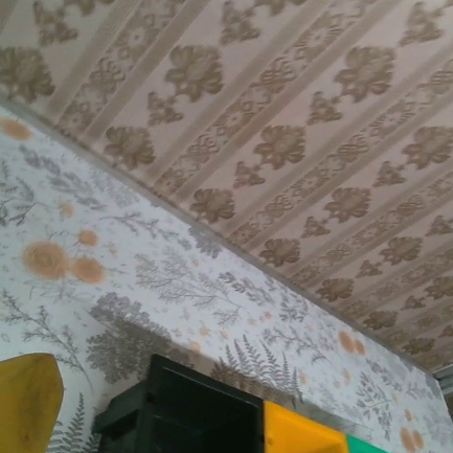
- Operator question: is the black plastic bin located at [182, 421] to the gripper's left in this view? Write 1 for yes and 0 for no.
- 1
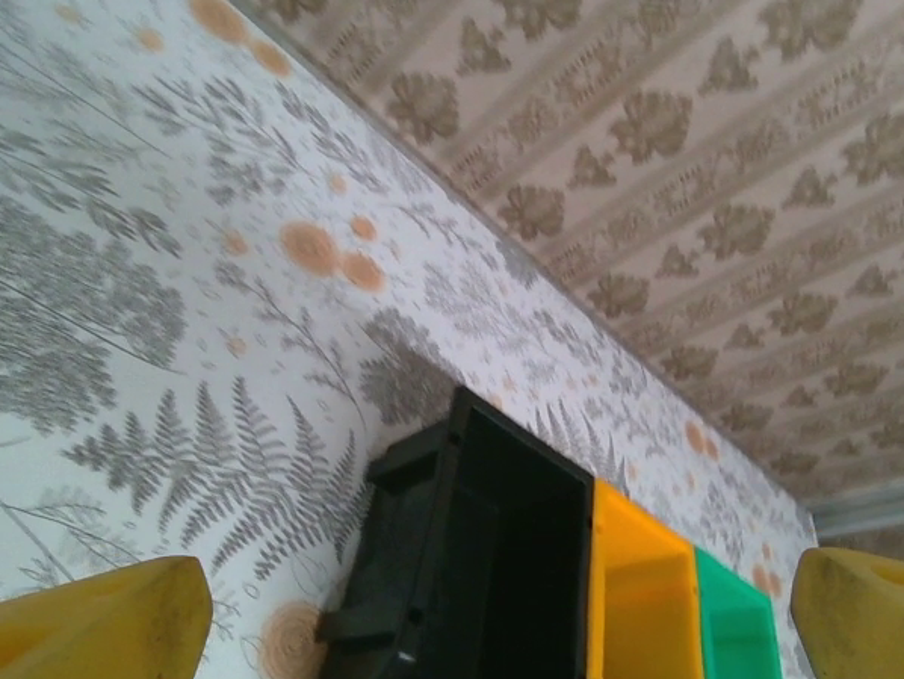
- Operator question: is the black plastic bin located at [458, 626] to the gripper's left in this view? Write 1 for yes and 0 for no.
- 1
